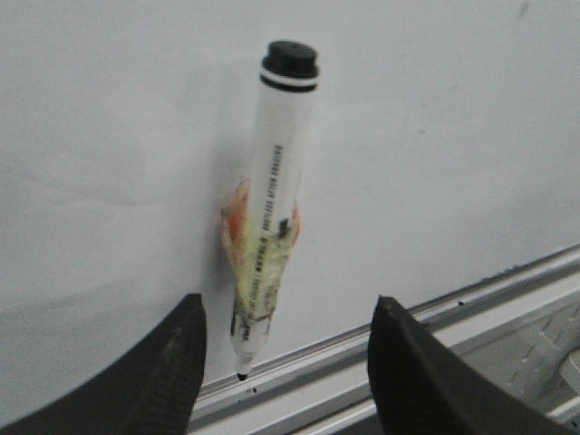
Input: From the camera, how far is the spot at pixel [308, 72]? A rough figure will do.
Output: About 116 millimetres from the camera.
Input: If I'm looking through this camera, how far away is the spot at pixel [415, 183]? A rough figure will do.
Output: It's roughly 196 millimetres from the lens.
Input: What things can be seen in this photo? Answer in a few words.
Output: Marker-like object, white surface, pale rail, dark gripper fingers
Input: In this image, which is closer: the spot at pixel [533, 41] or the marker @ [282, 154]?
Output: The marker @ [282, 154] is closer.
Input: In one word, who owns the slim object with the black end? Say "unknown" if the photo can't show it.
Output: Unknown
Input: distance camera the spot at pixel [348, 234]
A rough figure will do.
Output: I'd say 196 millimetres.
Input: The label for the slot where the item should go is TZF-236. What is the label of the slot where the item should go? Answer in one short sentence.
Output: The item should go in the slot labelled TZF-236.
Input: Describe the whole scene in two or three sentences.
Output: A slim, marker-like object with a black end and orange and yellowish patches is seen against a smooth white surface. A pale rail or ledge runs diagonally along the lower edge of that surface. Two dark gripper fingertips reach in from the bottom of the view.
